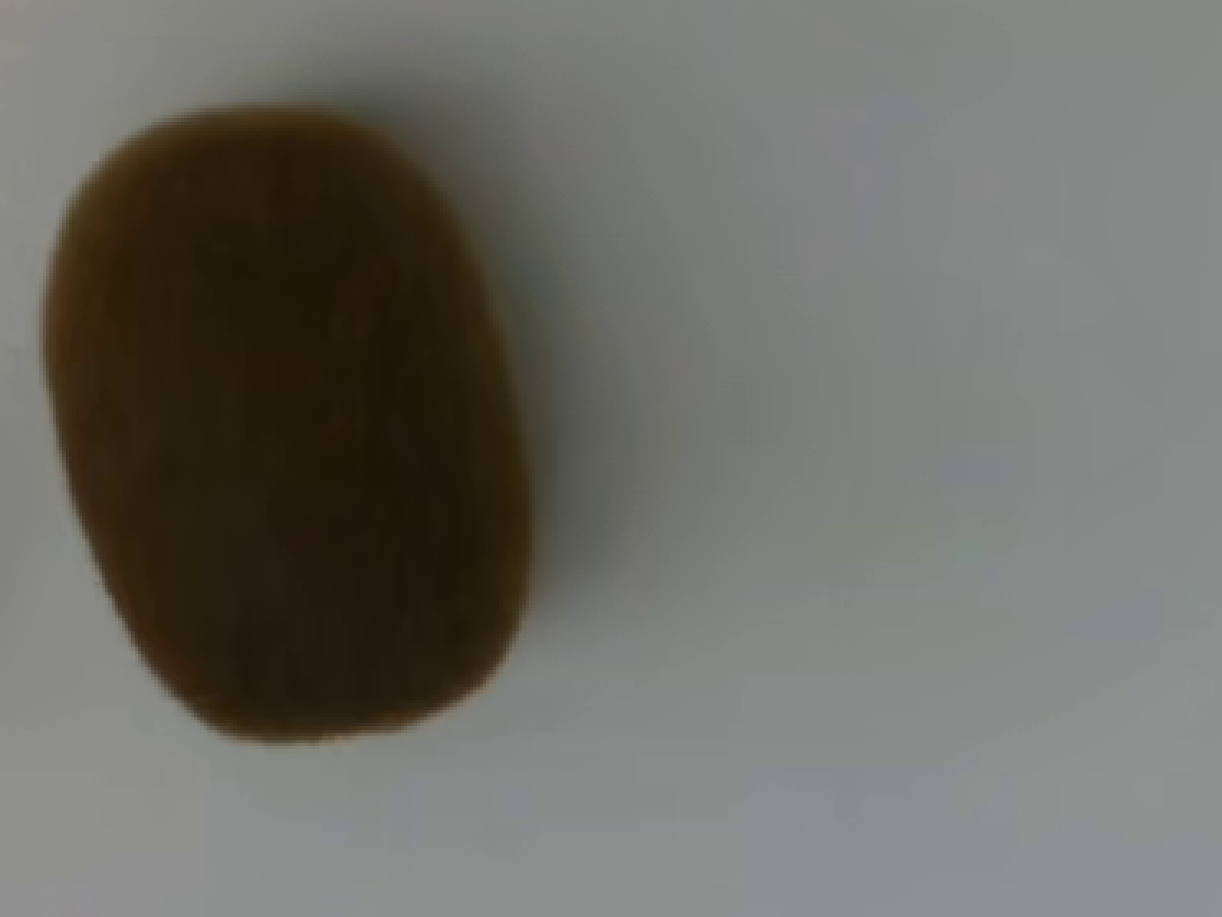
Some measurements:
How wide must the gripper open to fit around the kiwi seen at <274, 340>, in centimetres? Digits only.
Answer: 5.7
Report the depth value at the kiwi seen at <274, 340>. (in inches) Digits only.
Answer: 9.8
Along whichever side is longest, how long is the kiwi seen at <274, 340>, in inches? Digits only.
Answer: 3.2
